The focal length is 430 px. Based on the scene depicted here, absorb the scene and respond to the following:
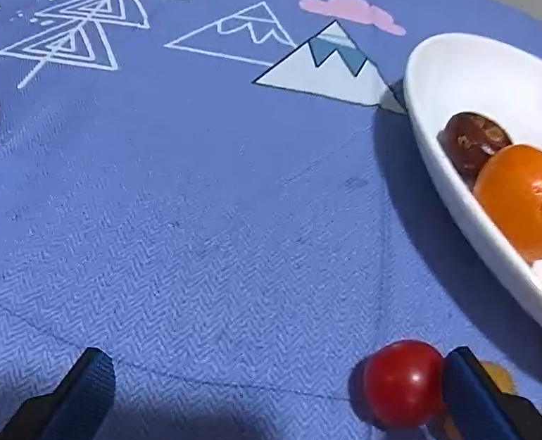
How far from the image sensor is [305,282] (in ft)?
0.51

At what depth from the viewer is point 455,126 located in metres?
0.19

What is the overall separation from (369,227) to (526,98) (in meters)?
0.19

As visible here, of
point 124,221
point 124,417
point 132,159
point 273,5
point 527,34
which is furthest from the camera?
point 527,34

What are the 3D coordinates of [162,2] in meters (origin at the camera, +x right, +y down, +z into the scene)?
(-0.078, -0.157, 0.277)

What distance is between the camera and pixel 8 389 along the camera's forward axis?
10.9 cm

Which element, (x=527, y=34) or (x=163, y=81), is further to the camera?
(x=527, y=34)

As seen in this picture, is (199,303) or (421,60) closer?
(199,303)

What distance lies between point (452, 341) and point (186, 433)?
10.1 centimetres

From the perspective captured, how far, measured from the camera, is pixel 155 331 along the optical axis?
13.2 cm

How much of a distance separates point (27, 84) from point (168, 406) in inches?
7.25

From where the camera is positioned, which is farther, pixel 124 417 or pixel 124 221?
pixel 124 221

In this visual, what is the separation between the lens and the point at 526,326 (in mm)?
159

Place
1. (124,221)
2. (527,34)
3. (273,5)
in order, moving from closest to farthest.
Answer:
(124,221) → (273,5) → (527,34)

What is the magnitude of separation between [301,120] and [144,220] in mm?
98

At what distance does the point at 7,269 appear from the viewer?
0.440 feet

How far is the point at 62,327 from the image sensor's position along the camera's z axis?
12.6 centimetres

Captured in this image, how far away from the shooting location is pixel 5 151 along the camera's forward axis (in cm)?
16.9

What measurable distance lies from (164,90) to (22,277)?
0.12 metres

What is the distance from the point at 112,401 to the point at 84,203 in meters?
0.08

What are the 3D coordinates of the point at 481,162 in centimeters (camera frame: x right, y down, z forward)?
(9.5, -2.7, 17.9)

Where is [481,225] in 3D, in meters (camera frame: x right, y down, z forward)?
(0.073, 0.001, 0.138)

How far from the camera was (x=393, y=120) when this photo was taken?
230 millimetres
